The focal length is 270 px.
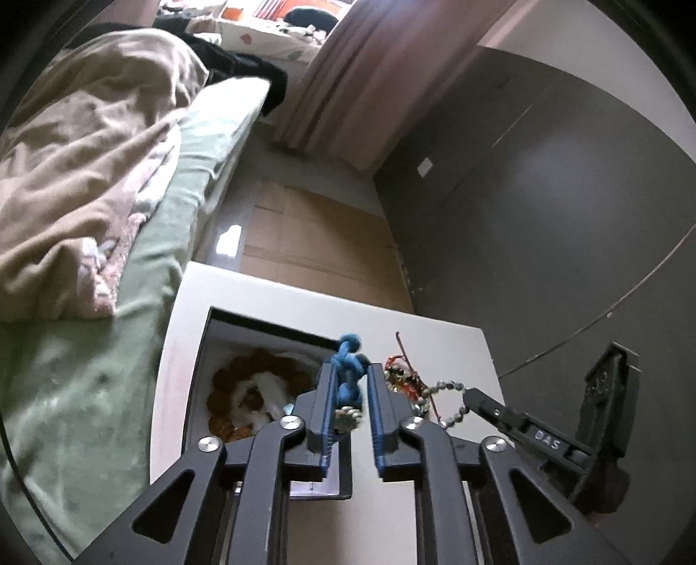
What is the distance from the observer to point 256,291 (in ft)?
0.816

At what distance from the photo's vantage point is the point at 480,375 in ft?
1.154

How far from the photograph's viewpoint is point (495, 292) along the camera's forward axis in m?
0.754

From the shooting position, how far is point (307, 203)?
44.34 inches

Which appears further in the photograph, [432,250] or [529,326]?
[432,250]

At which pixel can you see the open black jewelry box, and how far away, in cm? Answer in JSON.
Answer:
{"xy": [261, 330], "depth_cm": 17.8}

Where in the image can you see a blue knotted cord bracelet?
[348,370]

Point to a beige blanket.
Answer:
(78, 165)

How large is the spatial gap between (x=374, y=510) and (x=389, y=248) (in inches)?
45.32

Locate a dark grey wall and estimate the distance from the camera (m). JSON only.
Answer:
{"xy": [544, 217], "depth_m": 0.618}

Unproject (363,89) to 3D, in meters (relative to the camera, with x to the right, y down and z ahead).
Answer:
(0.068, -1.082, 1.046)

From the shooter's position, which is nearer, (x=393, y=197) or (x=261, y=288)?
(x=261, y=288)

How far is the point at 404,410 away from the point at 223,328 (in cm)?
13.5

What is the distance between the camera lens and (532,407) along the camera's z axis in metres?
0.560

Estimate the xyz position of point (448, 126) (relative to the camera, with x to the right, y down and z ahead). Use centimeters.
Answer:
(47.5, -85.4, 103.1)

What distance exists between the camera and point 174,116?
28.3 cm

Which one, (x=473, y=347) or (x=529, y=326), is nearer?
(x=473, y=347)

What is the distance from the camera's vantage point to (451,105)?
1014 mm

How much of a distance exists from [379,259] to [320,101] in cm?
86.9

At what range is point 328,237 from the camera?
106.4cm

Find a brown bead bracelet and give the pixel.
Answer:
[235, 383]

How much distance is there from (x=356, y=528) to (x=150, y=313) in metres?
0.257

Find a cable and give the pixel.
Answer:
(604, 314)
